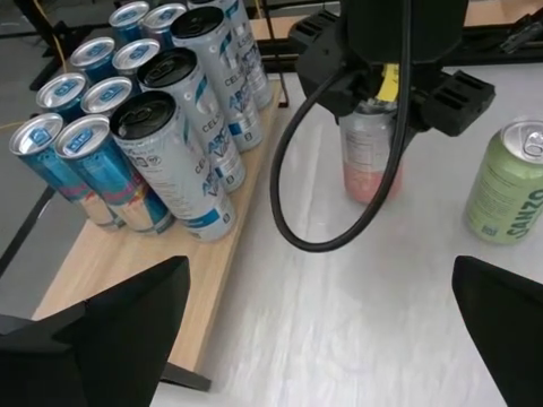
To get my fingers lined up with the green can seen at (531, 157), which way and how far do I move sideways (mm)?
180 mm right

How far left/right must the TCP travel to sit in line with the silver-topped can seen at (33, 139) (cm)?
23.4 cm left

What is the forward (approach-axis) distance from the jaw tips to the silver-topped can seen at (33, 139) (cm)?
22.7 cm

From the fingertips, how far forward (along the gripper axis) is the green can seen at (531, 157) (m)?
0.181 m

